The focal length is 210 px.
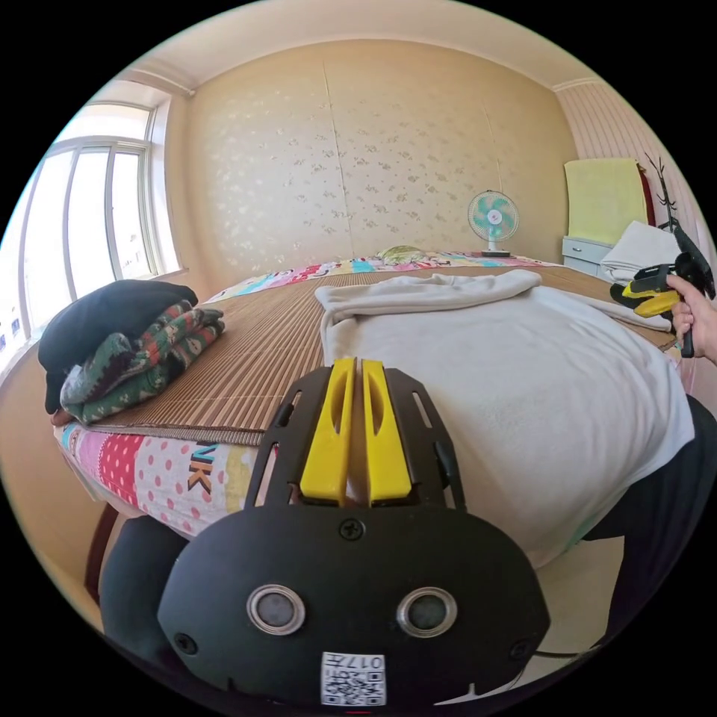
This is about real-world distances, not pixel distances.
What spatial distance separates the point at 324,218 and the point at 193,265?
4.242 feet

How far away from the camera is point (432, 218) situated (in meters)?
1.34

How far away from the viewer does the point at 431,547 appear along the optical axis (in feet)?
0.13

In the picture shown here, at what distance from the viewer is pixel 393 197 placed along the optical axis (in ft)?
4.18

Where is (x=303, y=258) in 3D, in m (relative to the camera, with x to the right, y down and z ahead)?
(-0.449, -0.849, 1.528)

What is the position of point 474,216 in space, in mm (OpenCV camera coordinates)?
(807, -1038, 1128)

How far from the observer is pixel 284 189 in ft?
4.06

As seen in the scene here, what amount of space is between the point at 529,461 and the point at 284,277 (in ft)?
4.50

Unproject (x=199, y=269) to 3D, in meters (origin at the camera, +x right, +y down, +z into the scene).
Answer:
(-1.518, -0.905, 1.524)

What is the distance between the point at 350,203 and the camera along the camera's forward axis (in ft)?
4.29

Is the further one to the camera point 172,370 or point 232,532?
point 172,370

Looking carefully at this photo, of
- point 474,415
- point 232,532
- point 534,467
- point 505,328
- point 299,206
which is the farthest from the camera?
point 299,206

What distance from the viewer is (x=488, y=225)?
1118 mm

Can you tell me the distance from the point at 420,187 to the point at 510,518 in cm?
186.4

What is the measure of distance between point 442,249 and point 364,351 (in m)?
1.65

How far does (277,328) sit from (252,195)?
1.74 m

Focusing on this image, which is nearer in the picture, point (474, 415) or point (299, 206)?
point (474, 415)

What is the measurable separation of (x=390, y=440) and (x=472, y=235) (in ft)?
6.29

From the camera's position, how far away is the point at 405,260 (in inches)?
45.61

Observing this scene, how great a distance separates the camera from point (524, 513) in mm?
73

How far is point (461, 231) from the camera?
1.37m

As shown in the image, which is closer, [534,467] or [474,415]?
[534,467]

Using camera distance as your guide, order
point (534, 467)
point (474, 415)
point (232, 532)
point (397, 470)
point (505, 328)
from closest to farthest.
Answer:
1. point (232, 532)
2. point (397, 470)
3. point (534, 467)
4. point (474, 415)
5. point (505, 328)
